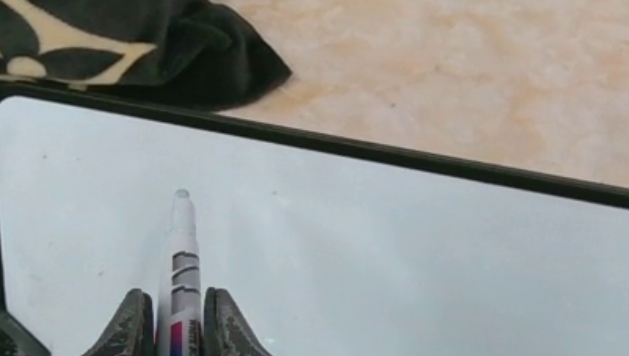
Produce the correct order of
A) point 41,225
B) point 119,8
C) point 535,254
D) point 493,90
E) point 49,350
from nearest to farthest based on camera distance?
1. point 535,254
2. point 41,225
3. point 49,350
4. point 119,8
5. point 493,90

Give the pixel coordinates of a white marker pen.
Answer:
(181, 250)

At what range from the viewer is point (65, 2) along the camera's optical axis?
0.42 metres

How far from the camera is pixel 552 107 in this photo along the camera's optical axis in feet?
1.62

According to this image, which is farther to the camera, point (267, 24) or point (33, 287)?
point (267, 24)

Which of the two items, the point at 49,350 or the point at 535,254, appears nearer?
the point at 535,254

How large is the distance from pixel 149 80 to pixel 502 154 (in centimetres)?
24.3

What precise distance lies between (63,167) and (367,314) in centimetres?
13.2

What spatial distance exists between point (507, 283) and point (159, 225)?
5.09 inches

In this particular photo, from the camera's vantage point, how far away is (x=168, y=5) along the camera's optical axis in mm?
481

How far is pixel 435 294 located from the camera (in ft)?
0.83

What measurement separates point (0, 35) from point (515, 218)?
33.8 centimetres

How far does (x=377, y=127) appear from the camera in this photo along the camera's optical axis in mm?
481

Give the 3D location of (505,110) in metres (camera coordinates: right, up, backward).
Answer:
(0.127, 0.045, -0.492)

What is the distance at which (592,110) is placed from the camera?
0.49m

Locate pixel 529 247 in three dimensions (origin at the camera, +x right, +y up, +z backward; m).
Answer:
(0.070, -0.023, -0.239)

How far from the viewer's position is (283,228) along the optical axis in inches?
9.98

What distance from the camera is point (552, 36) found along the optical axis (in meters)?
0.53
